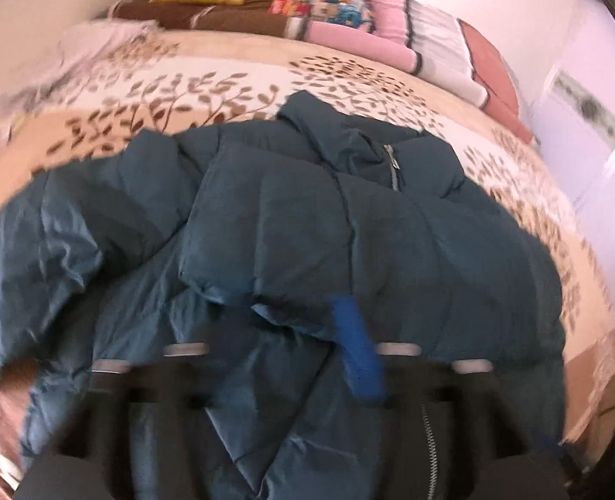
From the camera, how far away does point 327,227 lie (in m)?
0.164

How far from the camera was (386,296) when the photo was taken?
6.56 inches

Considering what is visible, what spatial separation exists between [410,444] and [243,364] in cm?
10.4

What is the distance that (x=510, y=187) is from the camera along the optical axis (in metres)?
0.420

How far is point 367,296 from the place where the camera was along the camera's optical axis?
0.157 metres

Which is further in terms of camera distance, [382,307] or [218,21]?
[218,21]

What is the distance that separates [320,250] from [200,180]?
0.110 m

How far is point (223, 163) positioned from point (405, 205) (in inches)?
5.99

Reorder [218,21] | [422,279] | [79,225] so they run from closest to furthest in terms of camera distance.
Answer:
[79,225] < [422,279] < [218,21]

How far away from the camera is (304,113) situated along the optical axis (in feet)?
0.838

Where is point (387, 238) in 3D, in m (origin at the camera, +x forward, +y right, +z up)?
(0.183, 0.058, 0.008)

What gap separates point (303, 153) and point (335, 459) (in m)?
0.242

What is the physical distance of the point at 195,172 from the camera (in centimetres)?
18.7

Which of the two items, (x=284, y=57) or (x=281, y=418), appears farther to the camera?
(x=284, y=57)

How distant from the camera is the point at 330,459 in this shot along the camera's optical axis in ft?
0.344

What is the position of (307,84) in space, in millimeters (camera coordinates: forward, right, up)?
(406, 4, 299)

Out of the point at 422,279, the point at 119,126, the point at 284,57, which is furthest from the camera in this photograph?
the point at 284,57

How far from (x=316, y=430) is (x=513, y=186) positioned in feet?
1.959

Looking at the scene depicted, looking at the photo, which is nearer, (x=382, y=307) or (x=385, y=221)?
(x=382, y=307)

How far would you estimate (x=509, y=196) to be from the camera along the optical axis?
1.280ft

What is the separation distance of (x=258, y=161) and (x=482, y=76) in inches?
49.84

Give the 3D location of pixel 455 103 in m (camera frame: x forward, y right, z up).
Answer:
(0.648, 0.490, 0.461)

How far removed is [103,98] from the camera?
26.5 cm
